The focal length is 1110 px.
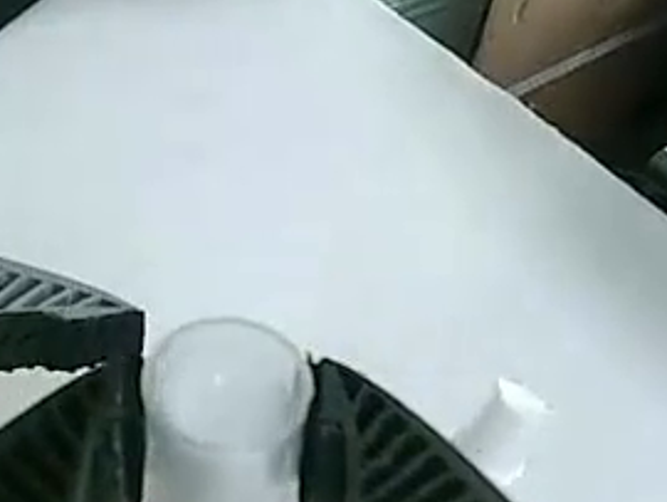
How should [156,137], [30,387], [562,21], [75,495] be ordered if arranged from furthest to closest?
1. [562,21]
2. [156,137]
3. [30,387]
4. [75,495]

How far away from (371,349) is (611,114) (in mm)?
1254

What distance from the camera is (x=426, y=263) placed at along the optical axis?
1.804 ft

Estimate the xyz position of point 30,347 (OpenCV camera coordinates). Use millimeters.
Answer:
(-55, 17, 199)

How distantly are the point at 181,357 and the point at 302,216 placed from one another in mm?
419

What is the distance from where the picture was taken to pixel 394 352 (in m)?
0.509

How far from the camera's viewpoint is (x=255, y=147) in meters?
0.587

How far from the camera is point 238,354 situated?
14.2 cm

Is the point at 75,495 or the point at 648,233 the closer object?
the point at 75,495

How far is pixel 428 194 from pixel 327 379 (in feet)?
1.497

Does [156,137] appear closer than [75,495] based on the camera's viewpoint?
No

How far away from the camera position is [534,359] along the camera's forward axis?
520mm

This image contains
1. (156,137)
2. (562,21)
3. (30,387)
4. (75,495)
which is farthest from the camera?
(562,21)

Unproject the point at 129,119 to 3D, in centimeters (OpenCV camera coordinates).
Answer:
(-10.8, -7.0, 58.4)

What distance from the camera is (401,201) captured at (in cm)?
57.7

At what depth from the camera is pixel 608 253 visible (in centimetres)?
57.8

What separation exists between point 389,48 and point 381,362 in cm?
23.7

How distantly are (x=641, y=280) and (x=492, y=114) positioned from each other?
5.20 inches

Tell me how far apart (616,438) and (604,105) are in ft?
3.965

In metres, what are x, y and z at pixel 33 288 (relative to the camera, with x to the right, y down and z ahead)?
(-0.055, 0.007, 0.201)

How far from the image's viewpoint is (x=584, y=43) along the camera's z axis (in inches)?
57.90

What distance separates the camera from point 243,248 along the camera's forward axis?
1.756ft

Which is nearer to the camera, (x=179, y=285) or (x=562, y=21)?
(x=179, y=285)
